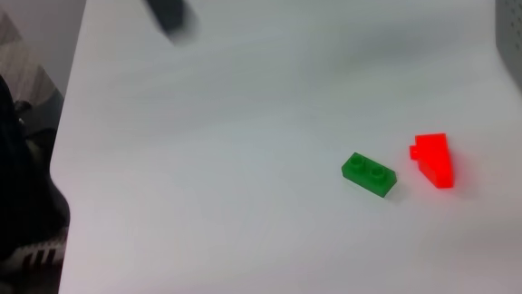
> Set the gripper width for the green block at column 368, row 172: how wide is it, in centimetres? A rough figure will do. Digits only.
2
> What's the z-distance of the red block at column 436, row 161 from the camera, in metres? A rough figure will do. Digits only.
0.33
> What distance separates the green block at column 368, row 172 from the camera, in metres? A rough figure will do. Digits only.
0.34
